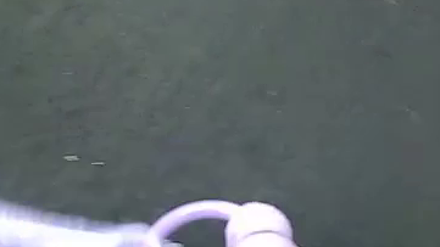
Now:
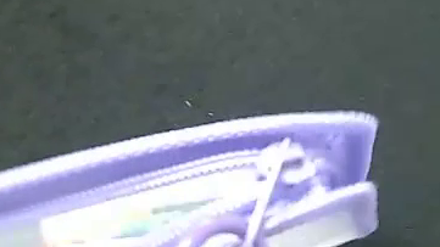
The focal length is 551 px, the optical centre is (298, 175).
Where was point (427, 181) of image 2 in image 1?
[377, 177]
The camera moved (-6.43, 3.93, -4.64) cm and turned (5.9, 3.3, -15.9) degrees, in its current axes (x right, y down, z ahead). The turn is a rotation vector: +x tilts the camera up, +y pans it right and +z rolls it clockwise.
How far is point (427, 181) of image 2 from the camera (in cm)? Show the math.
Match in image 1: (377, 177)
Lens distortion: small
Corrected for the turn = (377, 177) rotated by (-5.9, -3.3, 15.9) degrees = (334, 250)
Disparity in x = 334 - 427 = -93 px
Pixels from centre = 334 - 298 = 36 px
Depth = (focal length * move right - pixels from centre * move ahead) / disparity = (551 * (-6.43) - 36 * (-4.64)) / (-93) = (-3542.93 - (-167.04)) / (-93) = -3375.89 / (-93) = 36.3 cm
